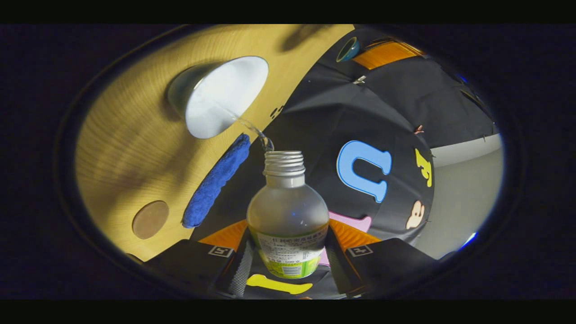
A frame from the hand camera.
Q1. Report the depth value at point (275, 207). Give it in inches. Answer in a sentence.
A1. Point (275, 207) sits 3.8in from the camera.

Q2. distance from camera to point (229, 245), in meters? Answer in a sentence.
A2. The distance between the lens and point (229, 245) is 0.088m.

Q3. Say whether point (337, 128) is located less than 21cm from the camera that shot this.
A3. No

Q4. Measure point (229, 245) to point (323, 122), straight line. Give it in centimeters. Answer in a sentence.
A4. Point (229, 245) and point (323, 122) sit about 52.5cm from each other.

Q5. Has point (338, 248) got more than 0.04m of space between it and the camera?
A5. Yes

